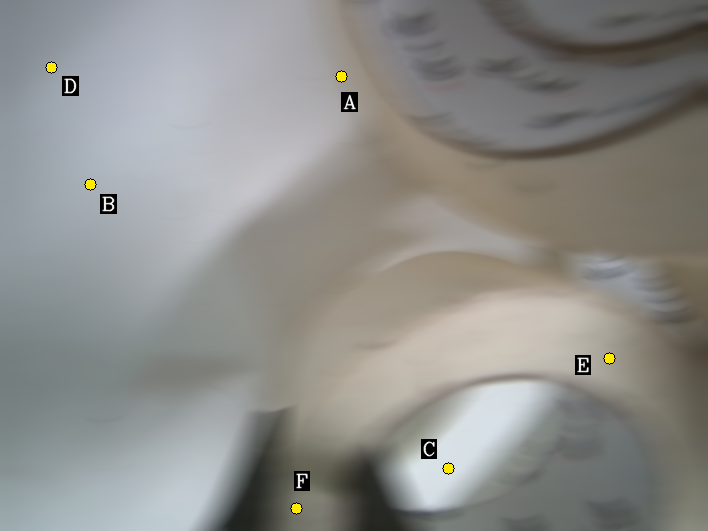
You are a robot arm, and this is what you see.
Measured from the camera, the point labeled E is 0.069 m away.
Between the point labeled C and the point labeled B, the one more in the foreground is the point labeled B.
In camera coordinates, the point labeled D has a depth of 0.062 m.
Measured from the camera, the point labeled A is 0.090 m away.
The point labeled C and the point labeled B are 0.185 m apart.
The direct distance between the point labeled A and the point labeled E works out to 0.094 m.
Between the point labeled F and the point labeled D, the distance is 0.114 m.
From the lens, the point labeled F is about 0.069 m away.
